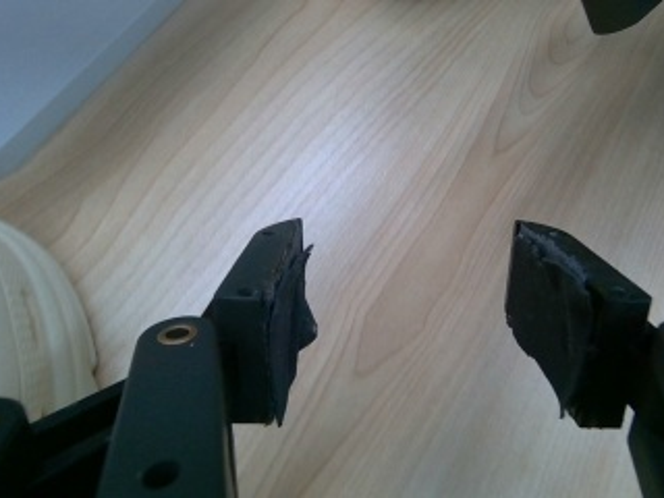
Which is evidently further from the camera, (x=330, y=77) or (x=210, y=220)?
(x=330, y=77)

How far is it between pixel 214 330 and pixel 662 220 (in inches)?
9.14

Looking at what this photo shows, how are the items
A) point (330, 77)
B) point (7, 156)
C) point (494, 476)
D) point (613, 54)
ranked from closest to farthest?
point (494, 476) < point (7, 156) < point (330, 77) < point (613, 54)

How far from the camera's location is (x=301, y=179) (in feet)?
0.663

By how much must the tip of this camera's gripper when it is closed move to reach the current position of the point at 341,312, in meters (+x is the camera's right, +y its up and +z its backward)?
(-0.014, -0.023, -0.071)

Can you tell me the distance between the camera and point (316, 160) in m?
0.206

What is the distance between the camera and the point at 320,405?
16.8 cm

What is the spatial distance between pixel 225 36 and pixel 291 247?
174 mm

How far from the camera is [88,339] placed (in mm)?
167

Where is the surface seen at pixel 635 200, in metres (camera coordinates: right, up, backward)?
(0.153, 0.025, -0.216)

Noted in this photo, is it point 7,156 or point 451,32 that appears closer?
point 7,156

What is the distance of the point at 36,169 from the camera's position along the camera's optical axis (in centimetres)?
19.3

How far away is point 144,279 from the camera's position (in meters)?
0.180

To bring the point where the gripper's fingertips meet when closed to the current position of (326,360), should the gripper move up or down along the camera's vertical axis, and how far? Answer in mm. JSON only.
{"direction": "down", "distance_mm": 41}

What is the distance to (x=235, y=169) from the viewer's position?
0.201 meters

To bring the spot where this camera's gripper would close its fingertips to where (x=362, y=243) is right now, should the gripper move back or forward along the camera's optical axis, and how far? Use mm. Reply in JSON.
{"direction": "forward", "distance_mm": 83}

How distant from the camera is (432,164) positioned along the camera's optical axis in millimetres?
211

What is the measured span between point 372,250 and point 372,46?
114mm

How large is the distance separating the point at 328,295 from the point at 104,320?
3.31 inches

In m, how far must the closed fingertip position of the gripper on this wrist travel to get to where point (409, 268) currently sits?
0.082

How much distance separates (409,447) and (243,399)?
0.353 feet

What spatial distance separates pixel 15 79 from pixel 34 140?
1.14 inches

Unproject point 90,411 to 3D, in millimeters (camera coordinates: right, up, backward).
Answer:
(-36, -25, -71)

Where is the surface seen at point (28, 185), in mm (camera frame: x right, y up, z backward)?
(-122, 26, -190)

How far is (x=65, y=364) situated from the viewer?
0.150 metres

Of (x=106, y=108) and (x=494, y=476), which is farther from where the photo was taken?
(x=106, y=108)

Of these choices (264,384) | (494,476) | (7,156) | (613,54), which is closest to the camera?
(264,384)
